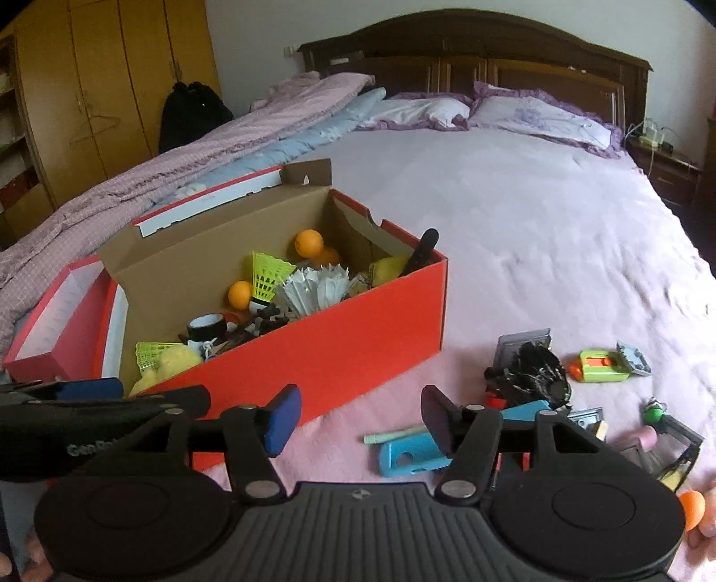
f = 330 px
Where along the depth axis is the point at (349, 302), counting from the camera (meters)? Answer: 0.26
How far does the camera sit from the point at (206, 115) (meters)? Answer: 1.98
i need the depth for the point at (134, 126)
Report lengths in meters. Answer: 1.61
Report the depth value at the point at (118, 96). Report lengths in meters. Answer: 1.39
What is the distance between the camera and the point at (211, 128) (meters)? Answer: 2.03
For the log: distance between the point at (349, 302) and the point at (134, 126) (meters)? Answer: 2.42
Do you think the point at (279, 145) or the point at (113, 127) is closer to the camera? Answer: point at (279, 145)
